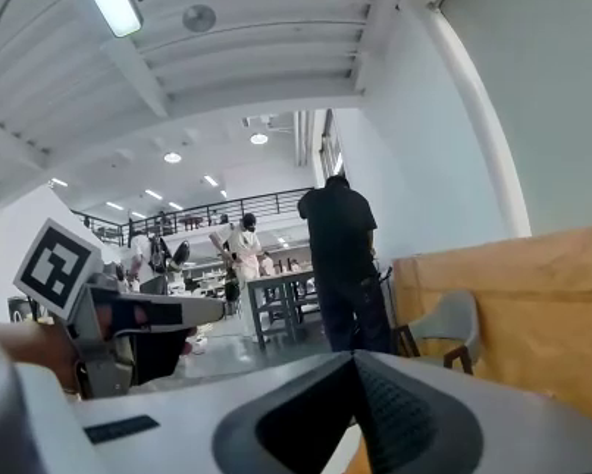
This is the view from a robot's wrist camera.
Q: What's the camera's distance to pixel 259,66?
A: ~1.80m
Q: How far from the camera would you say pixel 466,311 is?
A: ~0.80m
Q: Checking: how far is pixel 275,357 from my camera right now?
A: ~2.04m
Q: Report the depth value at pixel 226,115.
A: ~2.06m
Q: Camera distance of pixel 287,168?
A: ~4.68m
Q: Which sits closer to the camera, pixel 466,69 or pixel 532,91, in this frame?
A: pixel 532,91
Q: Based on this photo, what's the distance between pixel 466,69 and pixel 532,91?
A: ~0.42m
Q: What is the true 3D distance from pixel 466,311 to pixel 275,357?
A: ~1.79m
